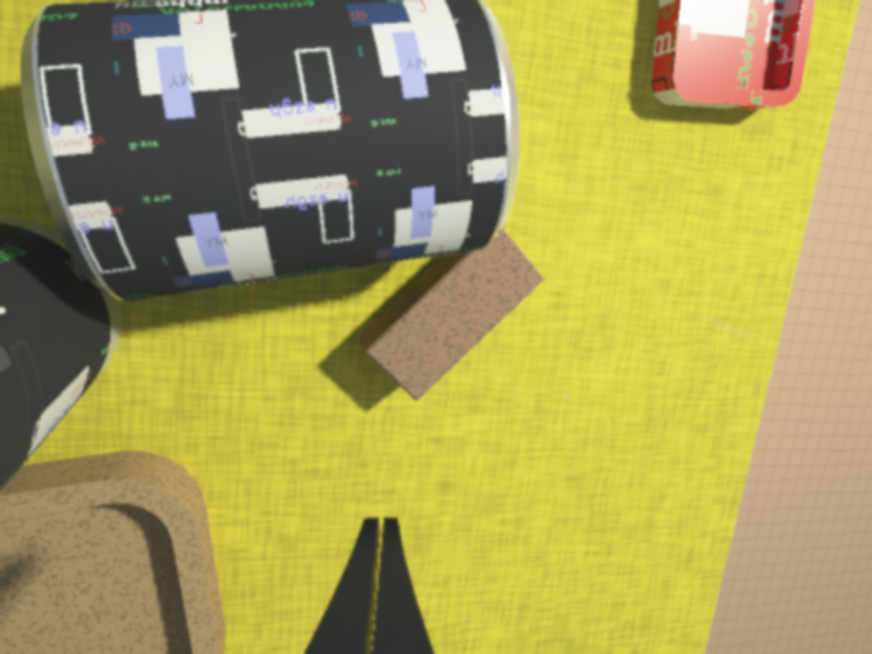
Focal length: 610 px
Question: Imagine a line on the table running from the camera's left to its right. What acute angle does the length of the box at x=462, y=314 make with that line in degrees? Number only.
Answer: 41

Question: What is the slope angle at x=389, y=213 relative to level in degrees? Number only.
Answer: 34

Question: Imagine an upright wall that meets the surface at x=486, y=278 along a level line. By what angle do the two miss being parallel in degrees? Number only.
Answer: 90

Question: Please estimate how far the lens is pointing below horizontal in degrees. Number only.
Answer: 70

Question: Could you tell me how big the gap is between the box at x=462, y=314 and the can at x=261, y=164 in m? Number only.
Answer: 0.007

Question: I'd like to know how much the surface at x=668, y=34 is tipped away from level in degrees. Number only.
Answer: 90

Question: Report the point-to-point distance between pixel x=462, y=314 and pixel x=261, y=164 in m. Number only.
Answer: 0.097

